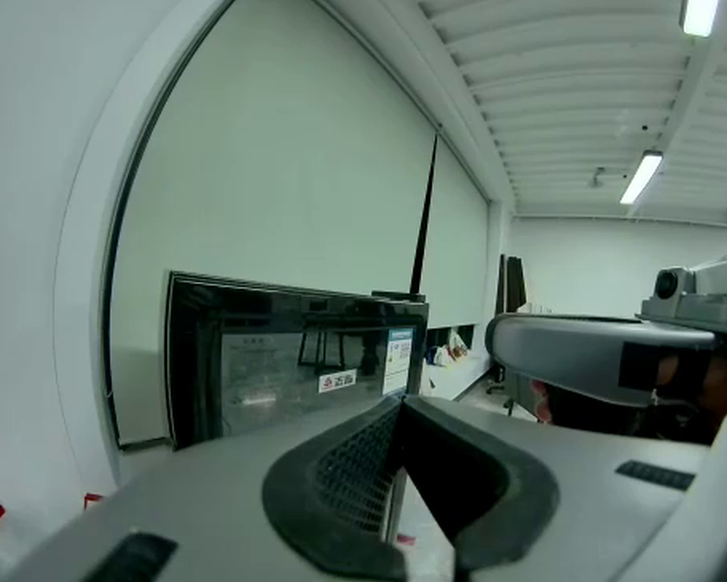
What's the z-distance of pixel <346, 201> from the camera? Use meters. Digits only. 1.23
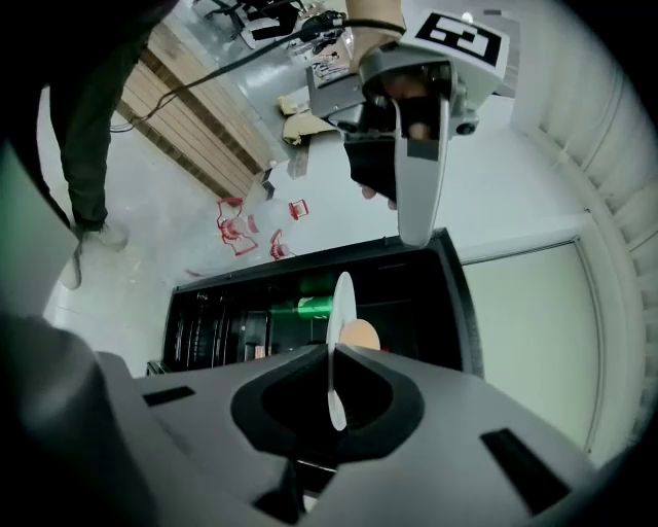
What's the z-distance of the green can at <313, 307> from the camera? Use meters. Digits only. 0.43
